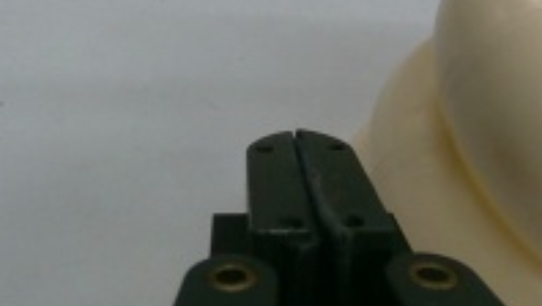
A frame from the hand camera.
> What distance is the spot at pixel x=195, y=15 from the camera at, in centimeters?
21.8
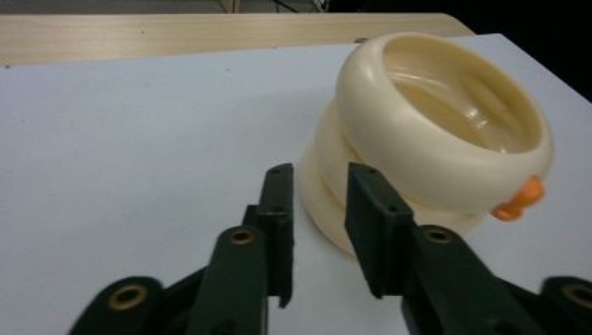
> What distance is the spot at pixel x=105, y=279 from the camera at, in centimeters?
14.3
